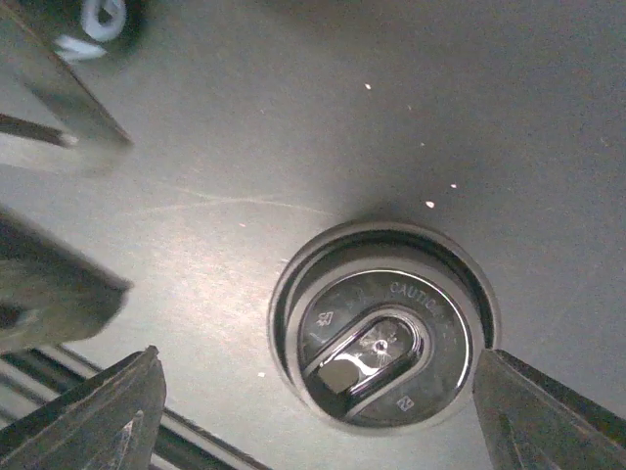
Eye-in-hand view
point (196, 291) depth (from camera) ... 0.264 meters
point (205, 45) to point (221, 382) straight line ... 0.226 meters
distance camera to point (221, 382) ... 0.275 meters
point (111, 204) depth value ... 0.261 meters
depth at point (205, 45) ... 0.234 meters
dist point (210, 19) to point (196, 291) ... 0.174 meters
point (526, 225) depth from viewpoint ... 0.230 meters
